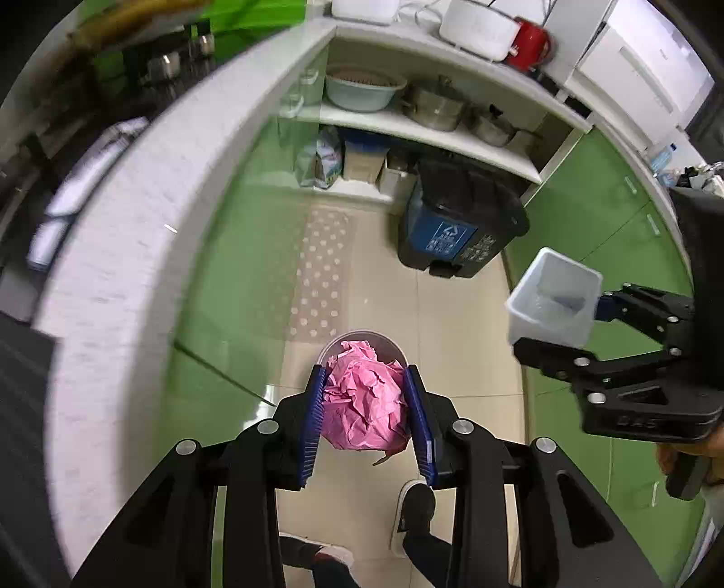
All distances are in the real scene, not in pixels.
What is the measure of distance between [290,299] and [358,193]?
55.7cm

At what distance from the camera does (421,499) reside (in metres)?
0.70

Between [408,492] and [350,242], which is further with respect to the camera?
[350,242]

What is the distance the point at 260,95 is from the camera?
187 millimetres

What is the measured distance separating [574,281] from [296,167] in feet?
1.82

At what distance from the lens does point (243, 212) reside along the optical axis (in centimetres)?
25.4

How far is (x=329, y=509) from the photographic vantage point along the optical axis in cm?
68.2

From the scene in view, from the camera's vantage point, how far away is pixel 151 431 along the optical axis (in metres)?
0.10

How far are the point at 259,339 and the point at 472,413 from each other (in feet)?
2.59

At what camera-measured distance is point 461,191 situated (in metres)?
0.80

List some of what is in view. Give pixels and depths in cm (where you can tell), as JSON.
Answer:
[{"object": "dotted floor mat", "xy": [321, 272], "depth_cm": 101.9}, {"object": "white counter", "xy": [150, 217], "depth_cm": 11.5}, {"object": "blue label", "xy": [456, 226], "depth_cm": 83.3}, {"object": "crumpled pink paper ball", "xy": [364, 407], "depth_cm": 9.8}, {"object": "small white bin", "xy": [388, 346]}]

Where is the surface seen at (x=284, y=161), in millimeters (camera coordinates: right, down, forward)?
(-133, -241, 405)

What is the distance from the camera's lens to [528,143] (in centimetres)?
93.8

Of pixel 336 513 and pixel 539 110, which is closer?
pixel 336 513

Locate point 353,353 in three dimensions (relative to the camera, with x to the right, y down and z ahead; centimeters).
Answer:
(-0.5, 2.0, 11.9)

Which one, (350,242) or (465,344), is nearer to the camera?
(465,344)

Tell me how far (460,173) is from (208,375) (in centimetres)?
94.6

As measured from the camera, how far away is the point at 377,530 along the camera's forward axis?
26.46 inches
